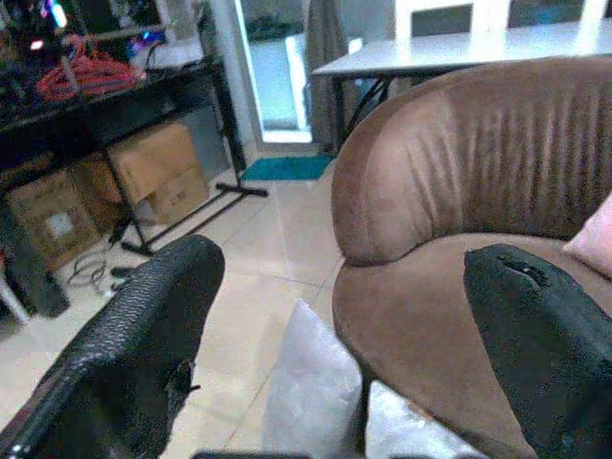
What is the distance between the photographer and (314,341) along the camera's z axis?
72.6 cm

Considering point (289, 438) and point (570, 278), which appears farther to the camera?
point (289, 438)

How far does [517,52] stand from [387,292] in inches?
29.82

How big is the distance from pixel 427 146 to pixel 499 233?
0.894ft

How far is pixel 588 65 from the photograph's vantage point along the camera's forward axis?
804 millimetres

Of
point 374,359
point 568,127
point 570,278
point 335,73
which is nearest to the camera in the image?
point 570,278

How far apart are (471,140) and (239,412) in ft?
2.878

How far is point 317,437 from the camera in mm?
684

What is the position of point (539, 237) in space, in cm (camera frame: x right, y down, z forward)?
(51.8, 1.7, 87.6)

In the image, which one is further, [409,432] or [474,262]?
[409,432]

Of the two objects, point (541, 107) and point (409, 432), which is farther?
point (541, 107)

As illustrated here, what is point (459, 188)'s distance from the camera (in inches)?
34.73

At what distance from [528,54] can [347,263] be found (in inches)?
27.38

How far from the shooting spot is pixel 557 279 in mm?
78

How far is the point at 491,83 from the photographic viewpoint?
2.826ft

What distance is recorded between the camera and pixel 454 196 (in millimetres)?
886

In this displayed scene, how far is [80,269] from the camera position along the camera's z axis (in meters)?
1.683

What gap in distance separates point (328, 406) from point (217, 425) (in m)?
0.458

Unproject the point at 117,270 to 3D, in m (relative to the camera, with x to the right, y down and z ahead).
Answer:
(-0.755, 0.157, 1.511)

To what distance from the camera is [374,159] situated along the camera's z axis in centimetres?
80.1

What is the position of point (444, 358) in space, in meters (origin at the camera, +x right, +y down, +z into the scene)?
(0.211, 0.202, 0.613)

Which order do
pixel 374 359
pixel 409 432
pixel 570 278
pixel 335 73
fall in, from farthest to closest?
pixel 335 73, pixel 374 359, pixel 409 432, pixel 570 278

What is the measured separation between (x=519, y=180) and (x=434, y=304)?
0.367 meters
